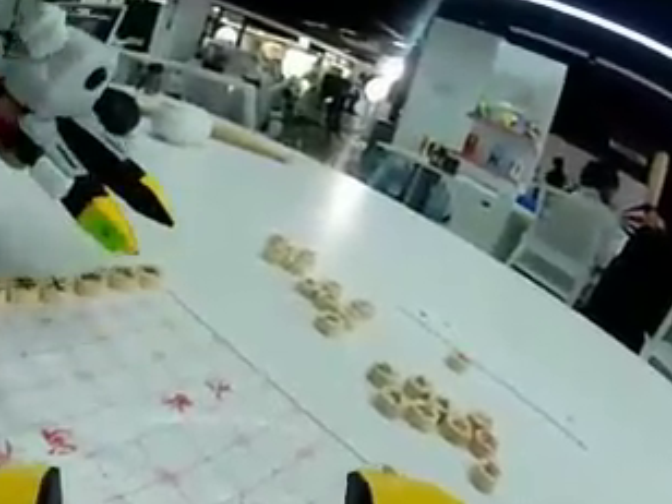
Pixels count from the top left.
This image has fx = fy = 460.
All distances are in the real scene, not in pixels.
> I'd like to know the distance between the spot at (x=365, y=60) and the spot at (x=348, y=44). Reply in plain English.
Measured in 3D, the distance from the spot at (x=365, y=60) to the spot at (x=348, y=44) is 0.27 m.
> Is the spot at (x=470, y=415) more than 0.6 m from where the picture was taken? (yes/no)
No
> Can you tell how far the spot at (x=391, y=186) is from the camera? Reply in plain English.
Along the camera's viewing axis, the spot at (x=391, y=186) is 4.07 m out.
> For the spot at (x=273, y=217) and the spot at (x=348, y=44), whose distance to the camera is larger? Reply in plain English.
Comparing the spot at (x=273, y=217) with the spot at (x=348, y=44), the object at greater depth is the spot at (x=348, y=44).
